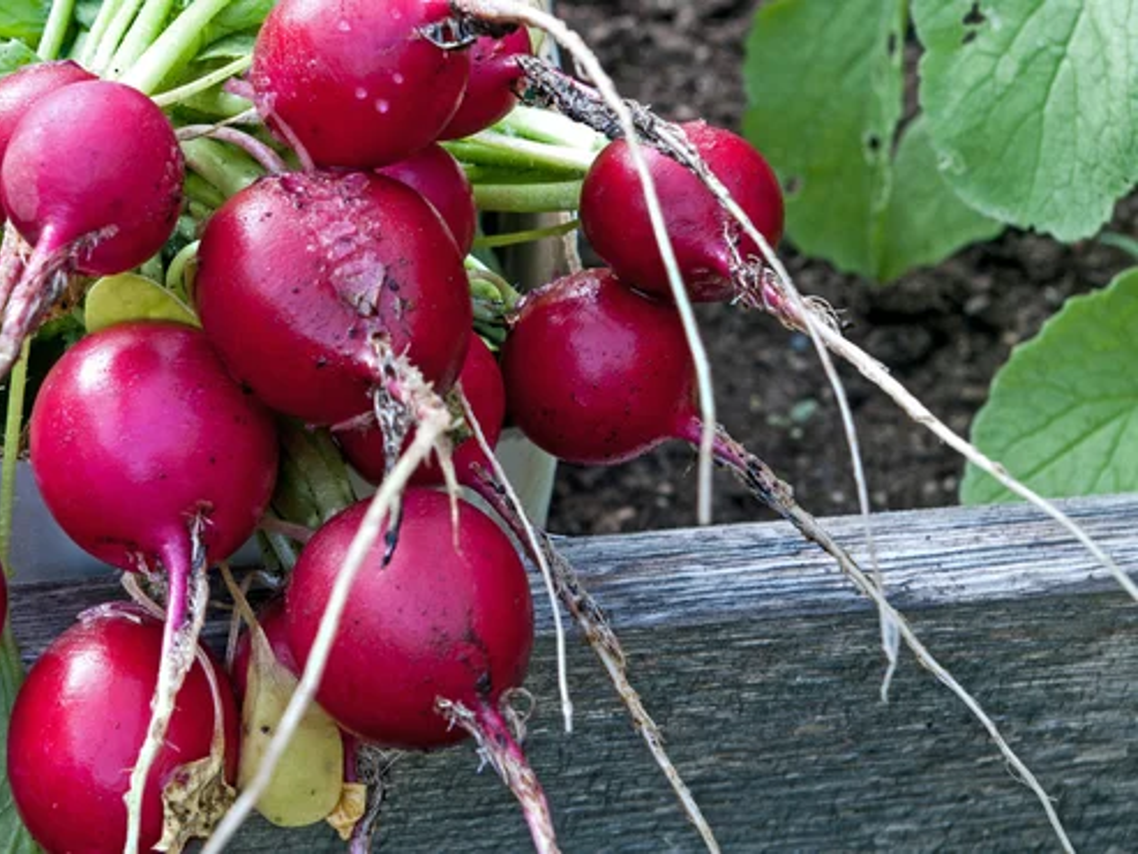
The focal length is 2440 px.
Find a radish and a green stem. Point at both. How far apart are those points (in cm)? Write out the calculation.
Radish: at (333, 289), depth ≈ 29.9 cm
Green stem: at (12, 455), depth ≈ 33.0 cm
Difference in the image plane ≈ 4.9 cm
Depth difference = 33.0 - 29.9 = 3.1 cm
Straight-line distance = sqrt(difference in the image plane^2 + depth difference^2) = sqrt(4.9^2 + 3.1^2) = 5.8 cm
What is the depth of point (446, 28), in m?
0.30
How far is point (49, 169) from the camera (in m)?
0.29
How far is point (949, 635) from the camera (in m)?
0.36
